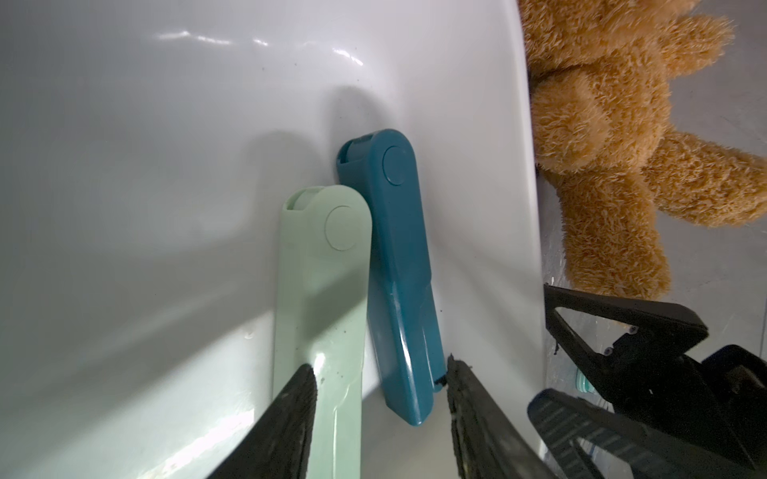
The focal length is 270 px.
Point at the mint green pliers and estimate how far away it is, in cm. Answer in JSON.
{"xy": [320, 270], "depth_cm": 9.4}
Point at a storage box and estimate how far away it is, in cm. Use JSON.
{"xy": [208, 39], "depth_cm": 8.7}
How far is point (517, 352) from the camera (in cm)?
12.5
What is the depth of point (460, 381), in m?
0.083
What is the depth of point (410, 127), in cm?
13.2
